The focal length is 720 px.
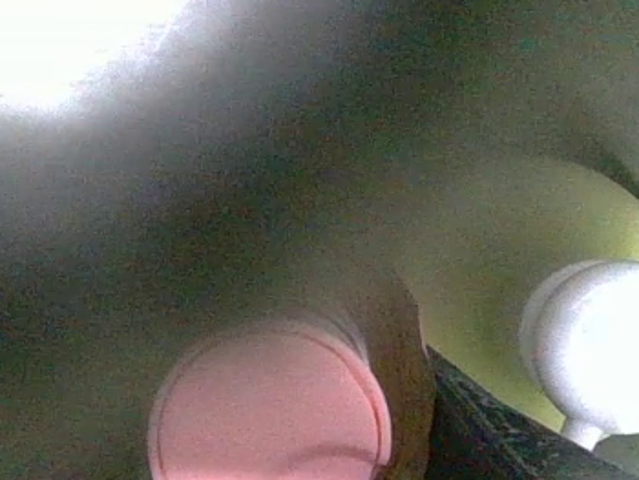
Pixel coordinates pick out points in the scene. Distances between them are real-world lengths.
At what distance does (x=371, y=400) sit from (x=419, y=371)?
0.91 inches

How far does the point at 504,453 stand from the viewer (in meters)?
0.090

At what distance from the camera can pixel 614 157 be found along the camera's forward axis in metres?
0.206

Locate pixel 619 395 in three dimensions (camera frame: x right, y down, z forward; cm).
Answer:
(5.1, 2.6, 12.2)

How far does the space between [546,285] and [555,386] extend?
0.71 inches

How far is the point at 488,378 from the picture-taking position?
148 millimetres

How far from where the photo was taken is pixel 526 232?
169 mm

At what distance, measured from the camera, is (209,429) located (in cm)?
9.8

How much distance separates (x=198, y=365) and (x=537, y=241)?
9.5 cm

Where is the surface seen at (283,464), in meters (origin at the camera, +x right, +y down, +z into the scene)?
(-0.005, 0.031, 0.098)

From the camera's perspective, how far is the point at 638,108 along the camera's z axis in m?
0.186

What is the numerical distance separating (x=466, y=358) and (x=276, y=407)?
0.218ft

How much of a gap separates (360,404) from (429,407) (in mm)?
26

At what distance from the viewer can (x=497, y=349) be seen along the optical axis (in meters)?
0.148

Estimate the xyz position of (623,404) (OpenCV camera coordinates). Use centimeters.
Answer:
(5.1, 2.8, 12.2)

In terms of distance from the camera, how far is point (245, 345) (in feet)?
0.332

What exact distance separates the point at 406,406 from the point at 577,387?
0.102 ft

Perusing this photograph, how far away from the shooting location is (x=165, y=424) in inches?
3.88
